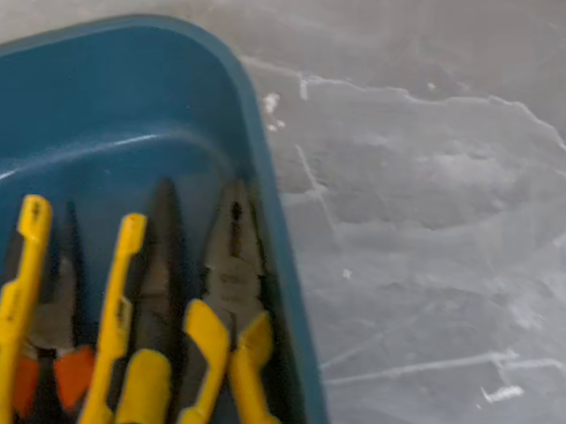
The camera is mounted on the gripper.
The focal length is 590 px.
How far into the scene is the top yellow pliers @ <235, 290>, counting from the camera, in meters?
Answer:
0.226 meters
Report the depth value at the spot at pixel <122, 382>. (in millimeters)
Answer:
199 millimeters
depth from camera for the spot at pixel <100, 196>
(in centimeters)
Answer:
26.1 centimeters
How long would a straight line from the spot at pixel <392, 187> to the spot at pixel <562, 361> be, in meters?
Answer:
0.089 meters
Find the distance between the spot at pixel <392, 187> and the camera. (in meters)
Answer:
0.257 meters
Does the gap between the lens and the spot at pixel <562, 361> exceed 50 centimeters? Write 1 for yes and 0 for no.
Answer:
0
